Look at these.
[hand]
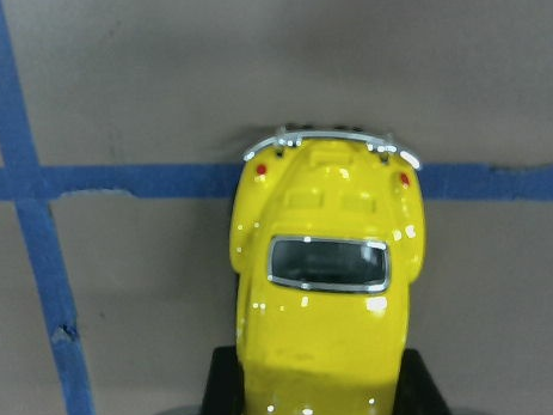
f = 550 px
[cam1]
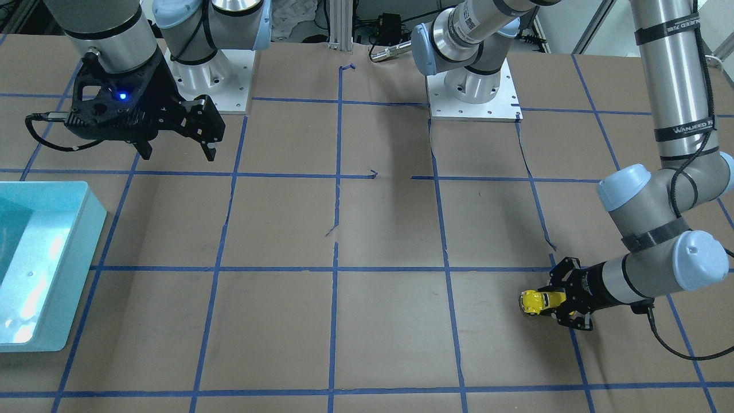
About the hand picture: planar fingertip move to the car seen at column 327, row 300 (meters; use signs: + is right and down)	0.001, -0.034
